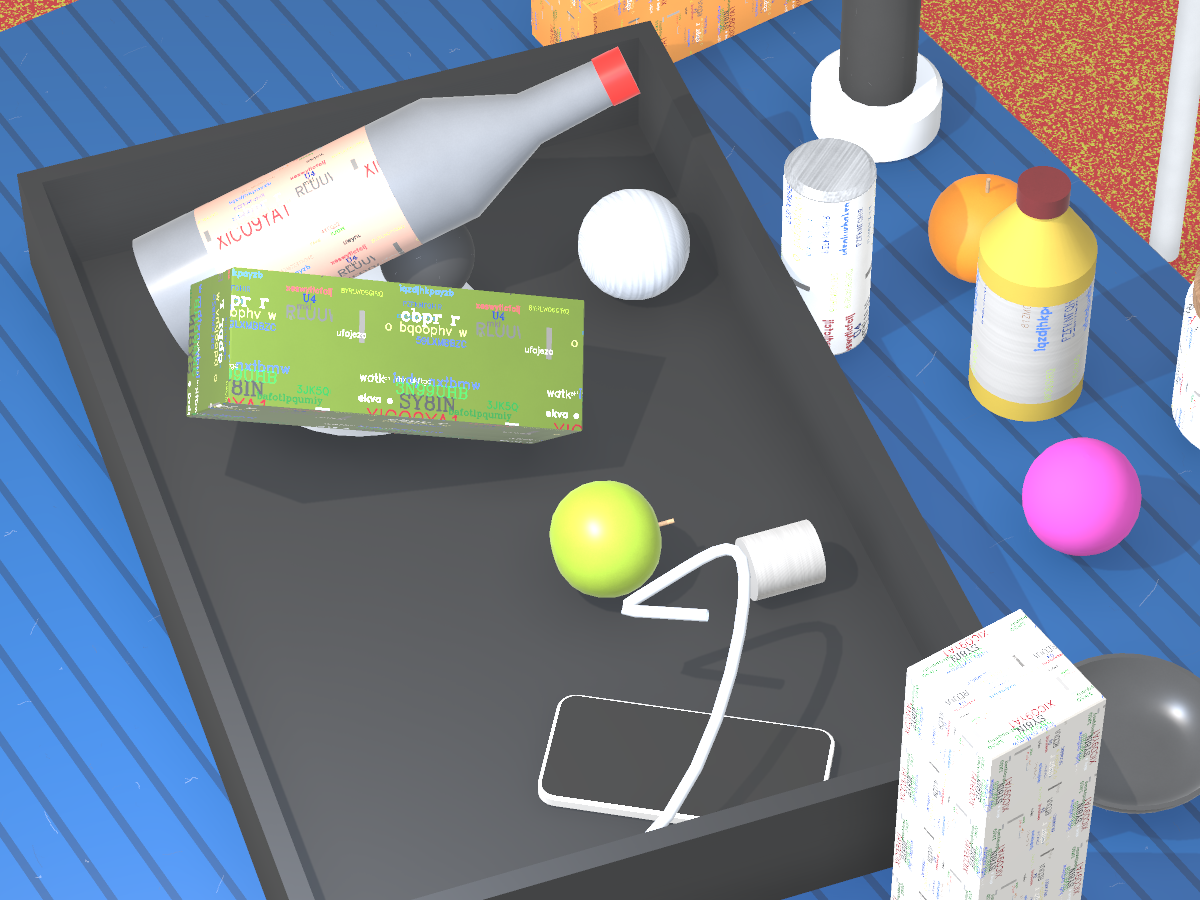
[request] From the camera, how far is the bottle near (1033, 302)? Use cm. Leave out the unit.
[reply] 233
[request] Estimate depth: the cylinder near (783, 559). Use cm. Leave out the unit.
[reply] 228
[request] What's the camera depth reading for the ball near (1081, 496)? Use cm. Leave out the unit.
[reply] 228
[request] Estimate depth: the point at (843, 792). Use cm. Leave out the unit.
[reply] 212
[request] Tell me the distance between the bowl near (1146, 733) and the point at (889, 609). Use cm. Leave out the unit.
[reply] 16
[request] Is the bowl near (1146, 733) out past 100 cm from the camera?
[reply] yes
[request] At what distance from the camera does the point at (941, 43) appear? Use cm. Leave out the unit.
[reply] 397
